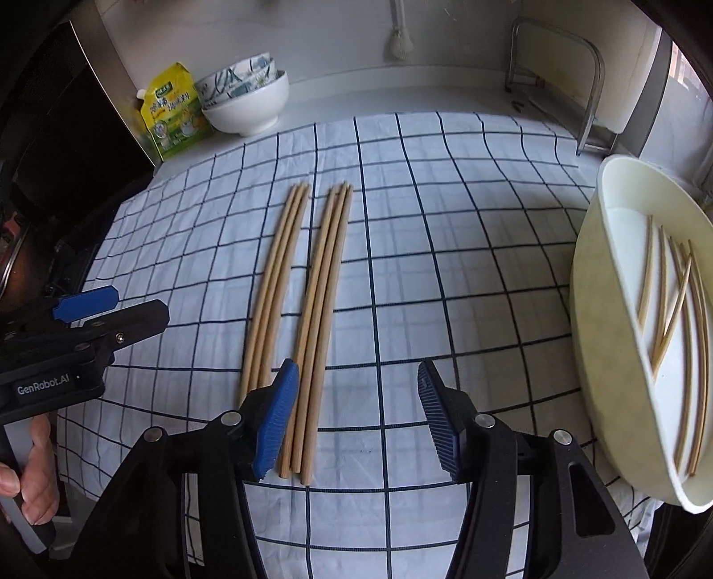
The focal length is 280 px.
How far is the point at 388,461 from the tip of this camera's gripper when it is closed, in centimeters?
5.7

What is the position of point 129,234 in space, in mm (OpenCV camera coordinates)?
(-331, -100, 284)

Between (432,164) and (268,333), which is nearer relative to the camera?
(268,333)

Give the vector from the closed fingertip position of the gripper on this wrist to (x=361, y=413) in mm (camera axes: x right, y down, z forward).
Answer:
(1, 28, 24)

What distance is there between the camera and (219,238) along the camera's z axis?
237 mm

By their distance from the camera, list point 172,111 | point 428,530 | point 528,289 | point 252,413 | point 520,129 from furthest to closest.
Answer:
point 172,111
point 520,129
point 528,289
point 428,530
point 252,413

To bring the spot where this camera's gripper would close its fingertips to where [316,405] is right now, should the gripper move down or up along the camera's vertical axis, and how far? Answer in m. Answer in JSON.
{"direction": "down", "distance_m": 0.026}

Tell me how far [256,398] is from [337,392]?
0.249 ft

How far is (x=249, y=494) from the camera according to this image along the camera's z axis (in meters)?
0.135

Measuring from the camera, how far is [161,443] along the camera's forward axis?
0.058m

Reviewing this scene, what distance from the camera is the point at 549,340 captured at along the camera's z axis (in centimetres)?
15.1

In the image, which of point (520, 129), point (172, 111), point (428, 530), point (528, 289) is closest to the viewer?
point (428, 530)

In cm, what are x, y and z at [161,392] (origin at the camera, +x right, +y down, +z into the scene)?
(-16.1, 7.3, 17.5)

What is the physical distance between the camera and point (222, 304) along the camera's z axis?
20.2 centimetres

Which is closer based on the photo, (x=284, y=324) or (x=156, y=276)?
(x=284, y=324)

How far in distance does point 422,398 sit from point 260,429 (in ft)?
0.231

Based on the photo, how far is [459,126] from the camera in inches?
9.42

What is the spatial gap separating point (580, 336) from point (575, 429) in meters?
0.063

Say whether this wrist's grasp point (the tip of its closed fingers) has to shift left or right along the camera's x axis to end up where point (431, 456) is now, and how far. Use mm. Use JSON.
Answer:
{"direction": "right", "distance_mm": 41}

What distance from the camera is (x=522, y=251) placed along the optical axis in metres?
0.184

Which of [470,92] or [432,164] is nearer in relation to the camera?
[432,164]

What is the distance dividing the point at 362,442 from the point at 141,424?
19.1 cm

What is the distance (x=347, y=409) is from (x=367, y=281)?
0.088 metres

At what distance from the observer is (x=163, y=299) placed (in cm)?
21.7

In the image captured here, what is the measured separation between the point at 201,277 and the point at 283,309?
0.097m

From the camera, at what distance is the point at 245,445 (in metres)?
0.071

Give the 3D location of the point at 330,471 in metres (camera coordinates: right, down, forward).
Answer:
(-0.016, 0.099, 0.140)
